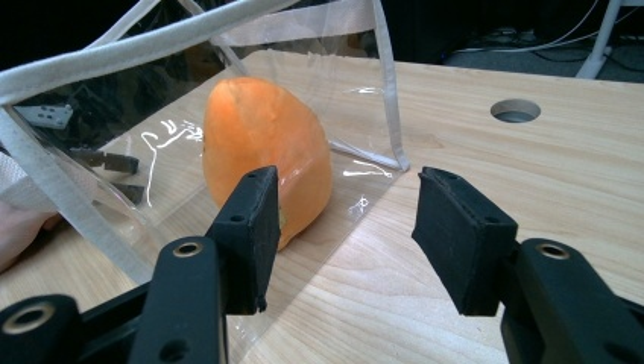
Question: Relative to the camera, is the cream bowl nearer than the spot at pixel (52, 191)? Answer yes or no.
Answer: No cream bowl visible.

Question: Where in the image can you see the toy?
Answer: (266, 149)

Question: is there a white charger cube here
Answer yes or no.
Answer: No.

